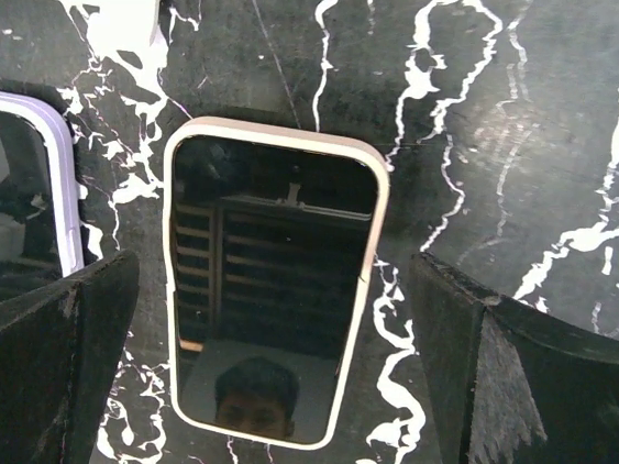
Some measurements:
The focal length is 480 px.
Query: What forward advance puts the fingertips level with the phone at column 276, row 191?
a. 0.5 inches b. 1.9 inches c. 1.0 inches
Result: c.
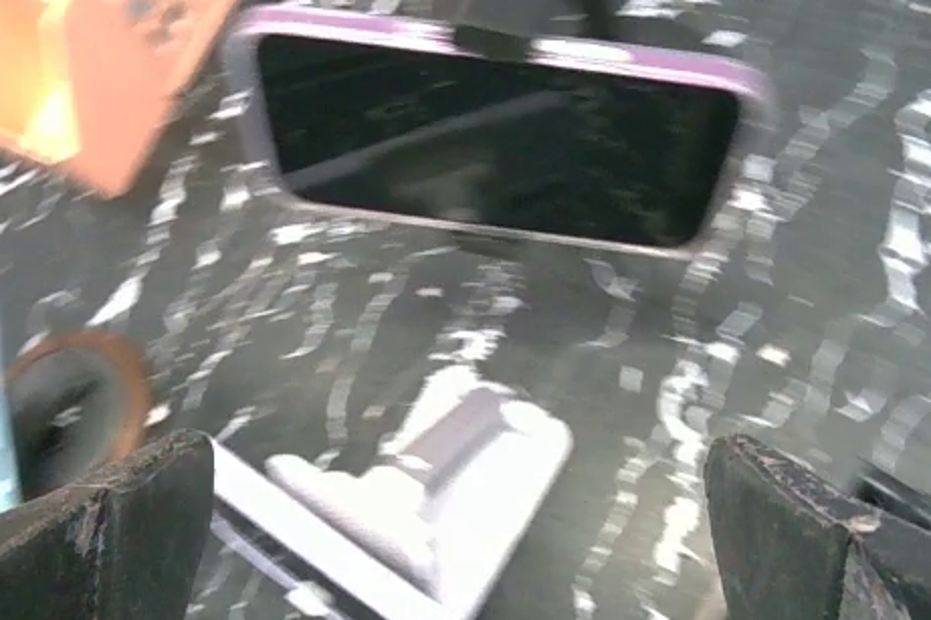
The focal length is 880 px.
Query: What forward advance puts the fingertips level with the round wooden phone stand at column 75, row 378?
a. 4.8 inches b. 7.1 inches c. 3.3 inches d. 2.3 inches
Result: b.
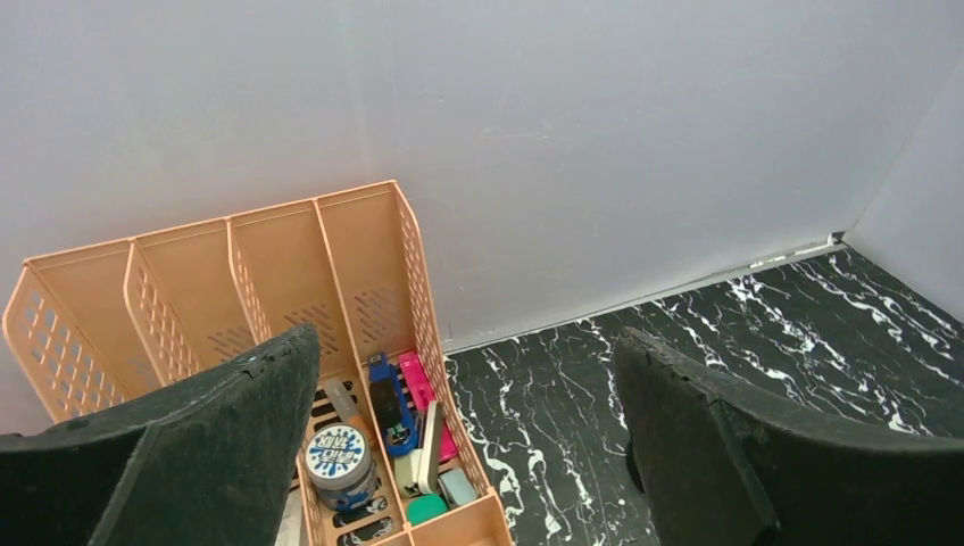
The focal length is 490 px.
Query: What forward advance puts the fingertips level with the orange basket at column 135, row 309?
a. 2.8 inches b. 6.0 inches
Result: b.
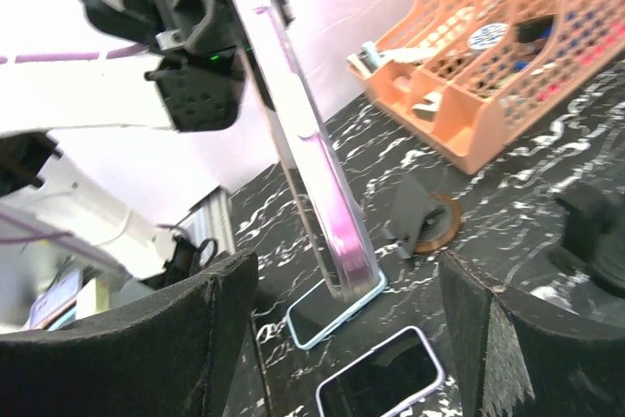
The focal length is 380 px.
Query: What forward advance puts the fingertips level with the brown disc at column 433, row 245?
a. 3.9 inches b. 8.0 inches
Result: b.
